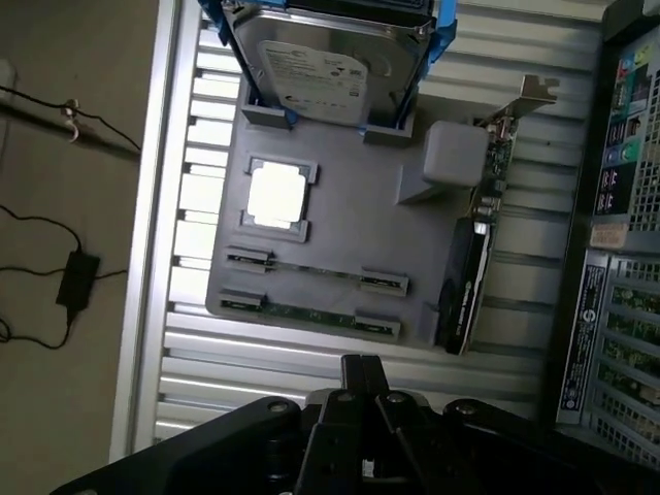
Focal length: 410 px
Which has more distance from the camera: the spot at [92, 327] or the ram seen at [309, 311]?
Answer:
spot at [92, 327]
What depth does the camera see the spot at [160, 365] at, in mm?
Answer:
350
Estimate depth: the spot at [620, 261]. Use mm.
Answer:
307
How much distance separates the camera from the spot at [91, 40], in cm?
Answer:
119.3
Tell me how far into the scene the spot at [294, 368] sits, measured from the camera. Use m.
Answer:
0.351
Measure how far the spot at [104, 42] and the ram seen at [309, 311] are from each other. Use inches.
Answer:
49.9
